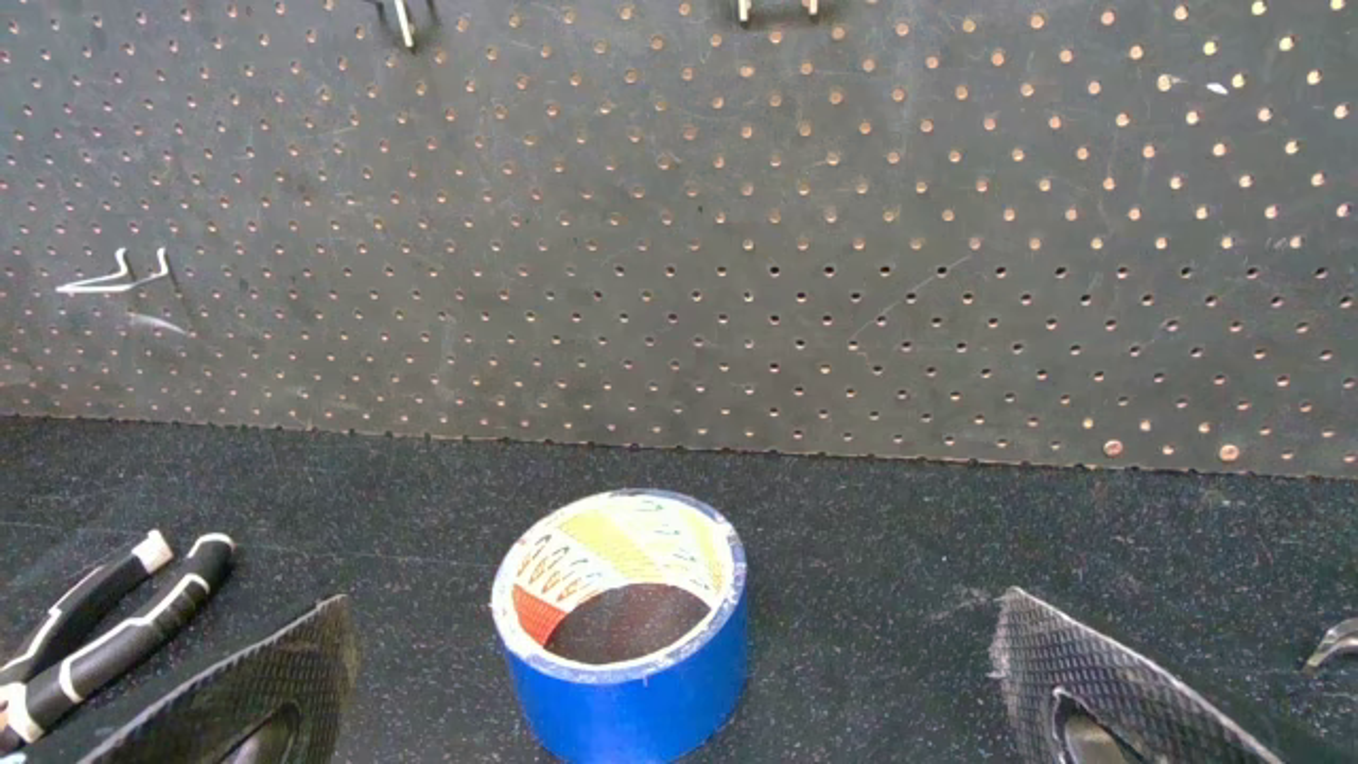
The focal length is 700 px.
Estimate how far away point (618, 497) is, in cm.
27.7
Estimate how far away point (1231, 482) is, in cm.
33.6
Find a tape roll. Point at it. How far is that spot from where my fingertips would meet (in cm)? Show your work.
Where the fingertips would meet: at (677, 602), depth: about 9.9 cm
Tape roll: at (627, 680), depth: about 21.2 cm
Forward = object depth - fingertip depth = 21.2 - 9.9 = 11.3 cm
Right of the fingertips: about -1.5 cm
Down from the fingertips: about 5.8 cm
Distance = sqrt(forward^2 + right^2 + down^2) = sqrt(11.3^2 + (-1.5)^2 + 5.8^2) = 12.8 cm
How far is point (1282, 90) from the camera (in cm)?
26.7
